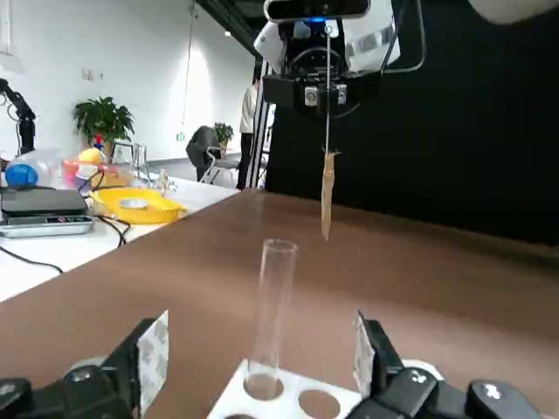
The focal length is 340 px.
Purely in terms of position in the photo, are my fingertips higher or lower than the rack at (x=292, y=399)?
higher

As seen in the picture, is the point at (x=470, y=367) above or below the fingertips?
below

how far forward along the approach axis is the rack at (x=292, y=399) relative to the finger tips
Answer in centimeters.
1.9

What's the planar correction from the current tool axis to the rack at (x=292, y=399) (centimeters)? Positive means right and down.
+1.4, +5.2

